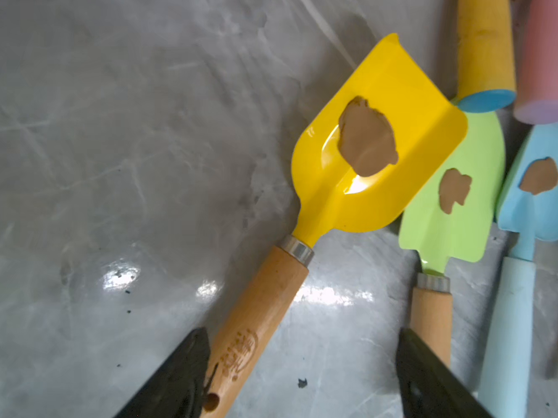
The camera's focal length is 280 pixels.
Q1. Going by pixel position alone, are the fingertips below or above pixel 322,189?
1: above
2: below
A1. 2: below

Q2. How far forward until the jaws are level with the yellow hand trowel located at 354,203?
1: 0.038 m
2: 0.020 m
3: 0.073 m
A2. 3: 0.073 m

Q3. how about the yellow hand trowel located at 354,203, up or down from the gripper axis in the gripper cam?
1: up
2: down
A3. 1: up

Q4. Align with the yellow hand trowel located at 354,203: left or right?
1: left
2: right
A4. 2: right

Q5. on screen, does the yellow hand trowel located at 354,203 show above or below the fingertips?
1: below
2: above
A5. 2: above

